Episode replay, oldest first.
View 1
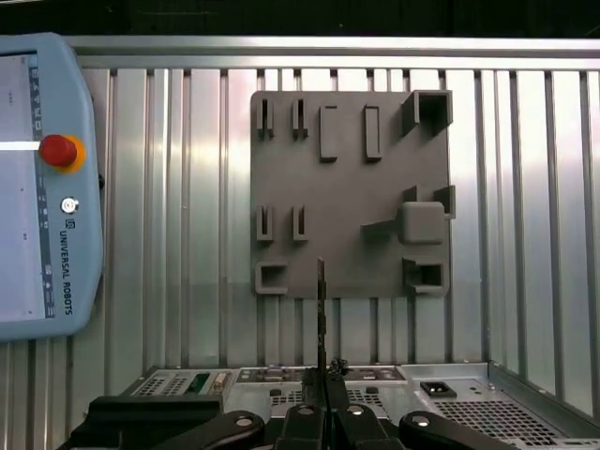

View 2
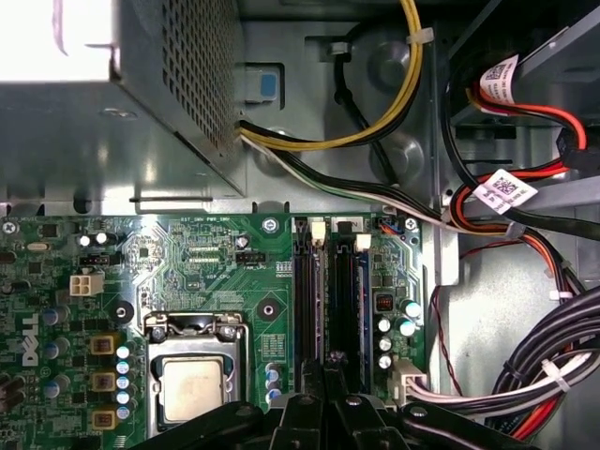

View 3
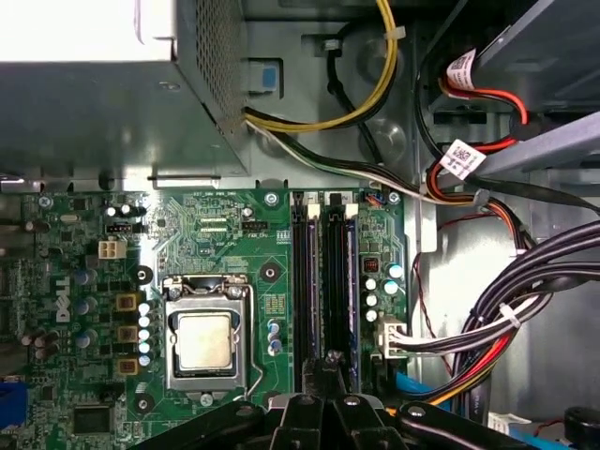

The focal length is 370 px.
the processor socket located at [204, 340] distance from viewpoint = 8.3 inches
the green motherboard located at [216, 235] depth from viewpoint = 8.6 inches
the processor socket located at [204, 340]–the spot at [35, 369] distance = 4.0 inches
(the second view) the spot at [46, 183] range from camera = 5.5 inches
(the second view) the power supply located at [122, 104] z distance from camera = 2.3 inches
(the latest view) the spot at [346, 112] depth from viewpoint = 9.2 inches
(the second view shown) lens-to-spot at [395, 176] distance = 8.0 inches
